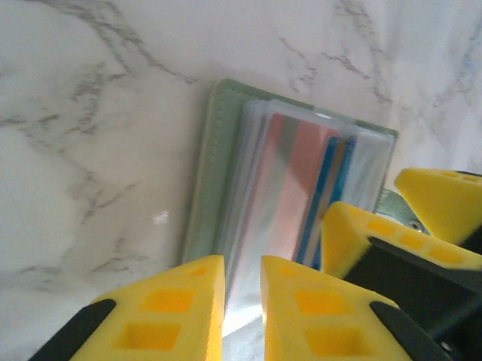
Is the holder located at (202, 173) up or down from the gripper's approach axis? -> up
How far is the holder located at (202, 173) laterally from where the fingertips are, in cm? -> 1.5 to the left
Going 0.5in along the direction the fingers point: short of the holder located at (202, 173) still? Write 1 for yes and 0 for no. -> 1
